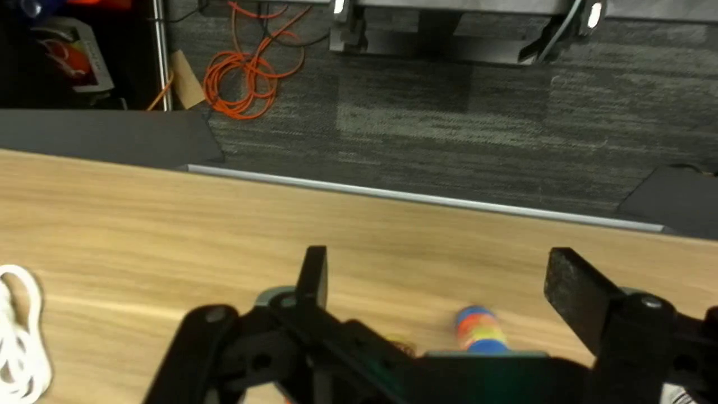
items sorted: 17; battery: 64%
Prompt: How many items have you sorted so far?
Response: 17 items

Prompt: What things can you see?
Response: A wooden table, white cord, orange cable, grey carpet, a striped colourful object and black gripper fingers

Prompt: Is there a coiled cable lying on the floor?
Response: Yes, a coiled cable is lying on the carpet.

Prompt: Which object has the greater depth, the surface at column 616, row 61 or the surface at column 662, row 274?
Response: The surface at column 616, row 61 is deeper.

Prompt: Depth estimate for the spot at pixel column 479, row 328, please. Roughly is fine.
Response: About 0.29 m from the camera.

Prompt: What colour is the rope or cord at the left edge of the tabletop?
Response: White

